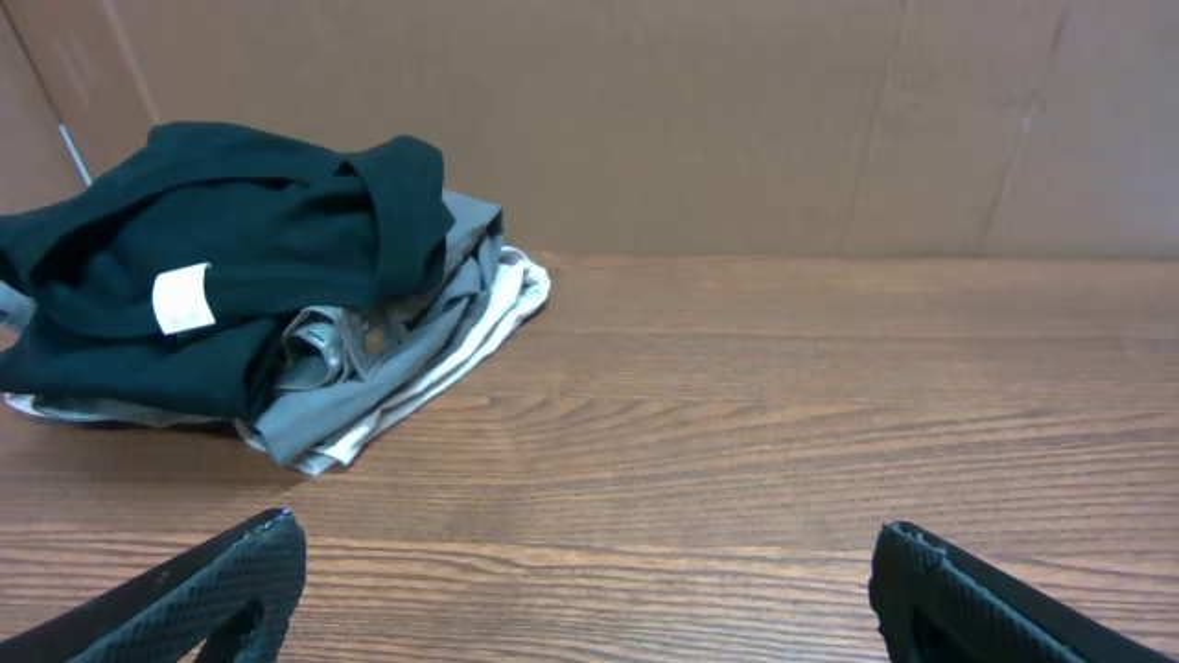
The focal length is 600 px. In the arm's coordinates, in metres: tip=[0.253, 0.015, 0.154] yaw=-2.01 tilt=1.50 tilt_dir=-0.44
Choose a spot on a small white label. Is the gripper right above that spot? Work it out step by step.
Small white label: at (177, 293)
Where the gripper would land: below the image
Offset right in the image ≈ -0.211 m
Offset up in the image ≈ 0.208 m
Image right, in the arm's axes = (cos(yaw), sin(yaw)) = (cos(-2.01), sin(-2.01)) = (-0.425, -0.905)
Image up, in the arm's axes = (-sin(yaw), cos(yaw)) = (0.905, -0.425)
Move = offset right * image right + offset up * image up = -0.211 * (-0.425, -0.905) + 0.208 * (0.905, -0.425) = (0.278, 0.103) m
New position = tip + move = (0.253, 0.015) + (0.278, 0.103) = (0.531, 0.118) m
Distance to move = sqrt(0.278^2 + 0.103^2) = 0.296 m
Lined up (within 0.02 m)? 0.296 >= 0.02, so no
